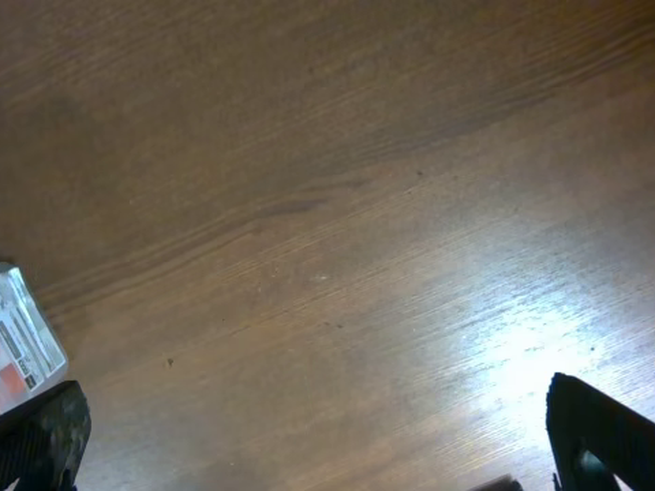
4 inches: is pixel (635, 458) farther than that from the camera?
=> Nope
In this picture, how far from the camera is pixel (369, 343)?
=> 15.6 inches
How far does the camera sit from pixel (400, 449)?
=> 16.4 inches
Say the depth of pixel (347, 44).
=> 13.9 inches
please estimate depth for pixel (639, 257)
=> 15.7 inches
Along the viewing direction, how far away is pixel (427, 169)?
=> 14.7 inches
